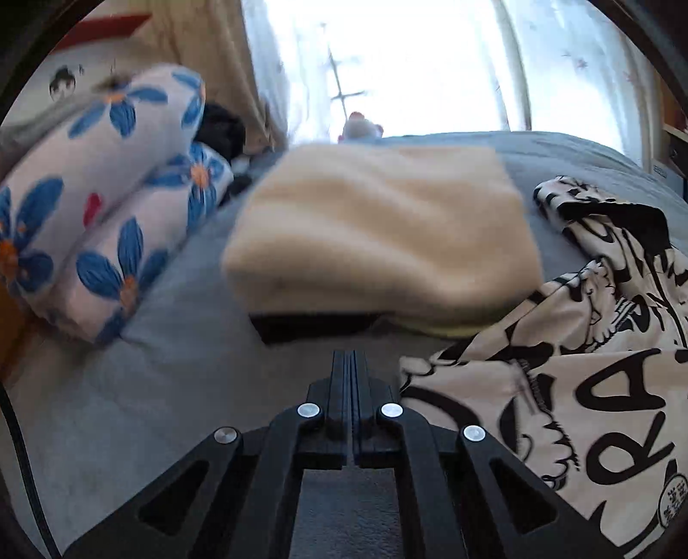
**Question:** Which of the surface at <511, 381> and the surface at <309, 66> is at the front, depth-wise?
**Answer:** The surface at <511, 381>

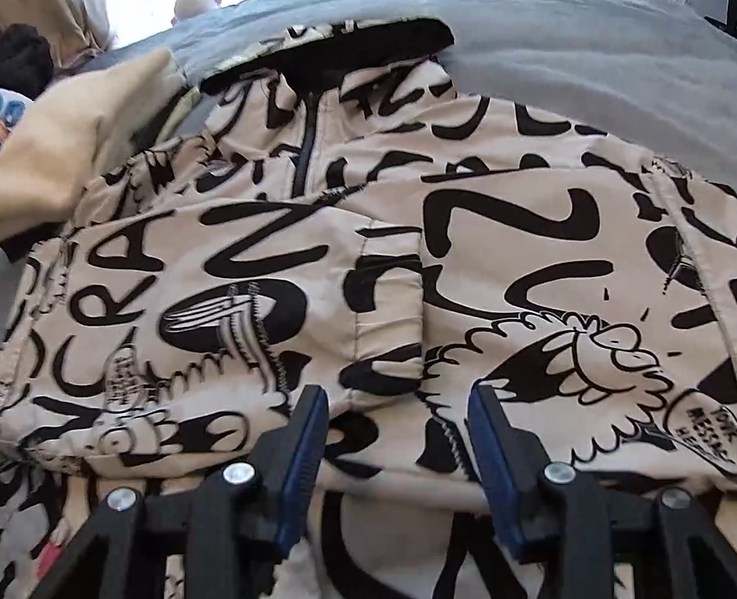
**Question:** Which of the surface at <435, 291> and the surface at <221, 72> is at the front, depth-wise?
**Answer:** The surface at <435, 291>

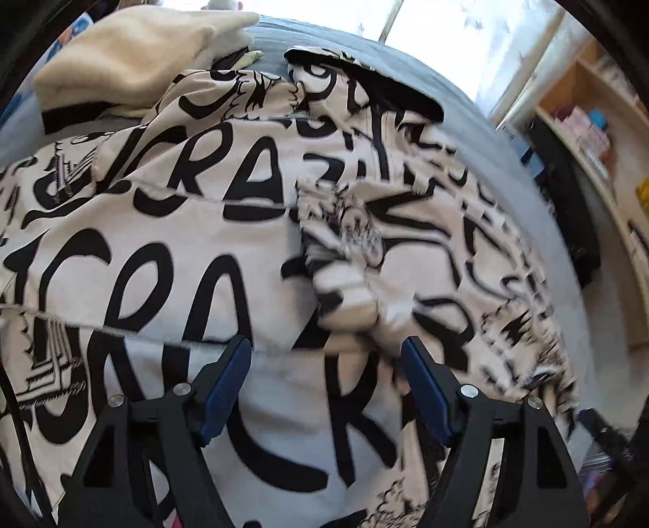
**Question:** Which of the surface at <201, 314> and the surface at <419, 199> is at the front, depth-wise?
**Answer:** The surface at <201, 314>

